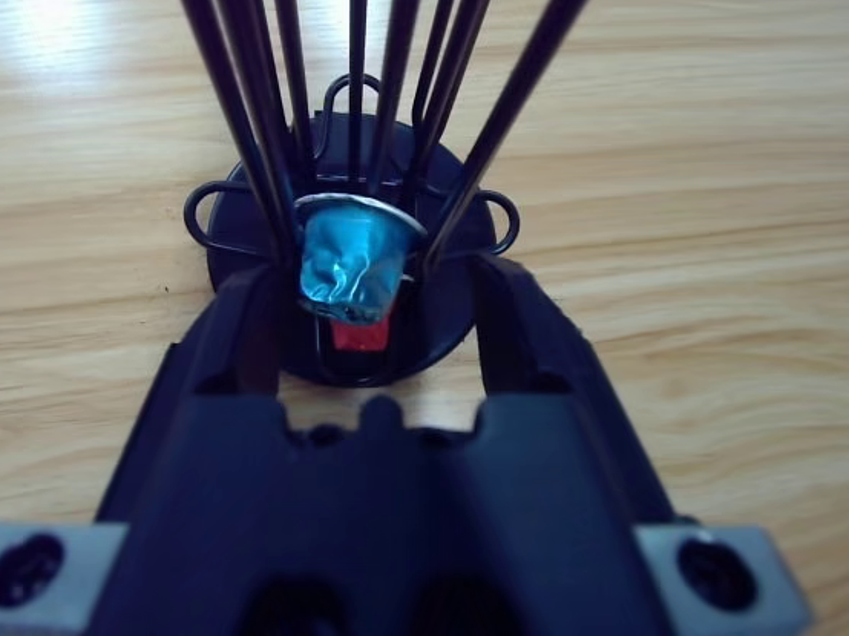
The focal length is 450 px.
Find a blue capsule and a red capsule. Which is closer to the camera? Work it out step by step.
Blue capsule: pixel (359, 261), depth ≈ 10.8 cm
Red capsule: pixel (362, 337), depth ≈ 13.7 cm
Depths: 10.8 < 13.7
Closer to the camera: blue capsule
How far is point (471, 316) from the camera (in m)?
0.168
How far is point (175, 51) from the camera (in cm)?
19.6
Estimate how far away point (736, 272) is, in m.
0.193
